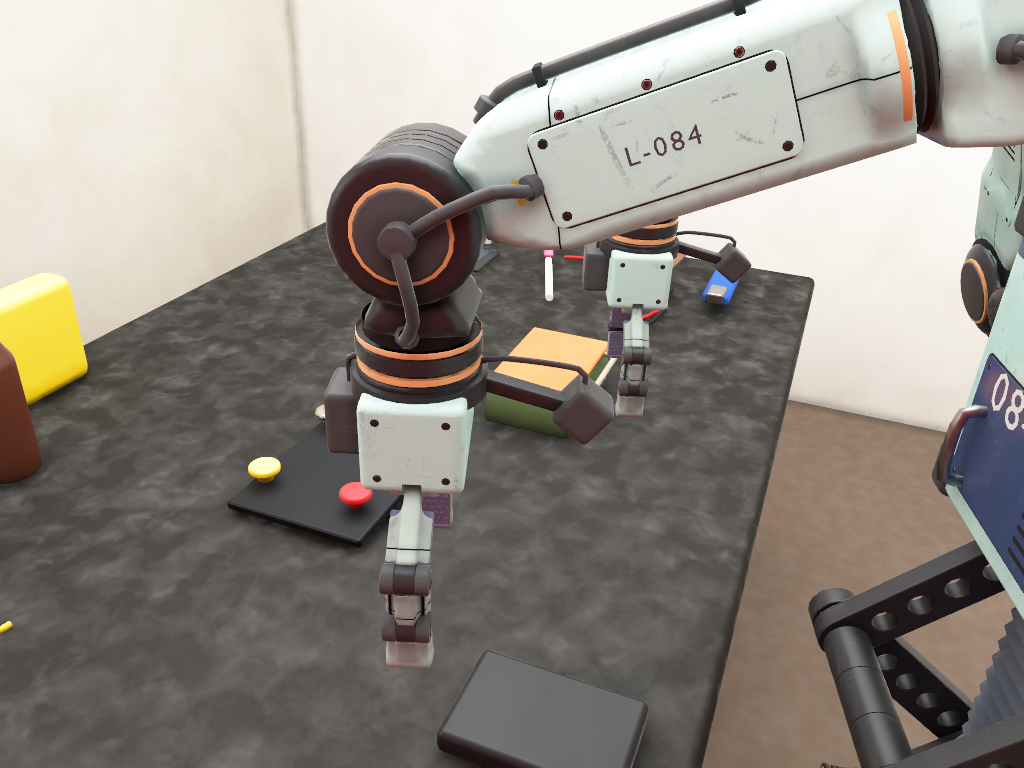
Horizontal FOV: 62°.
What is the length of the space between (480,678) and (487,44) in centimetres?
237.2

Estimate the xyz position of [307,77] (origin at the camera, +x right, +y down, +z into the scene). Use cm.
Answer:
(-73.3, -109.8, 307.6)

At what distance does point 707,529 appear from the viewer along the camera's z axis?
1135 millimetres

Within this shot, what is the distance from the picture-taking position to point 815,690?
1.82 m

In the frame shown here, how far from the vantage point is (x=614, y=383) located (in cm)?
148.1

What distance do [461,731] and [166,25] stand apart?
7.750 feet

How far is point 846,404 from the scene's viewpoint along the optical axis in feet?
9.39

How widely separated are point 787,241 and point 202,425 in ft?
6.55

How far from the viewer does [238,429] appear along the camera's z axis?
4.291ft

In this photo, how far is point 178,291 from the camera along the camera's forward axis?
2.76 m

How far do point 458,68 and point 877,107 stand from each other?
8.912 ft

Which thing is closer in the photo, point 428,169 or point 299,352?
point 428,169

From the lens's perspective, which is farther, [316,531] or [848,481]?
[848,481]

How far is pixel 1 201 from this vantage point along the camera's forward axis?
6.924 feet

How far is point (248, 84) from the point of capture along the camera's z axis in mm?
2869

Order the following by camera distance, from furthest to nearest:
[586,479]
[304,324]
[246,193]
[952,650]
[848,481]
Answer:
[246,193] → [848,481] → [952,650] → [304,324] → [586,479]

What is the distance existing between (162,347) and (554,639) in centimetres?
95.8

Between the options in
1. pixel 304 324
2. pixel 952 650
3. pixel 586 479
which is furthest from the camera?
pixel 952 650

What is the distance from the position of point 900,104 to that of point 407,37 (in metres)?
2.80

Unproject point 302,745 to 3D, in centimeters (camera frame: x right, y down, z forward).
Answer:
(-20.0, 34.6, 82.1)

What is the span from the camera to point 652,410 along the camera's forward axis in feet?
4.61

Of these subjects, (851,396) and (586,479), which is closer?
(586,479)

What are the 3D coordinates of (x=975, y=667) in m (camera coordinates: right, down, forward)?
(1.025, 0.627, 1.899)
